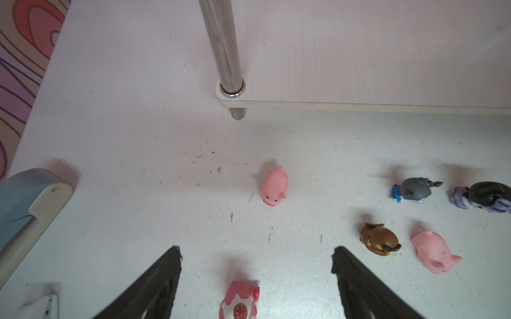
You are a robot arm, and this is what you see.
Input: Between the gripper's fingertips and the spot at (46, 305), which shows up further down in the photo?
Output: The spot at (46, 305) is further down in the photo.
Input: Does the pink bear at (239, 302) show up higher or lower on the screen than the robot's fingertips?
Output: In the image, the pink bear at (239, 302) appears lower than the robot's fingertips.
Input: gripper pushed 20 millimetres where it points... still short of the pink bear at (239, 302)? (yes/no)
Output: Yes.
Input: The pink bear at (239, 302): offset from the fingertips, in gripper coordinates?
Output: Move the gripper 1.7 centimetres left, 11.4 centimetres down and 3.5 centimetres forward.
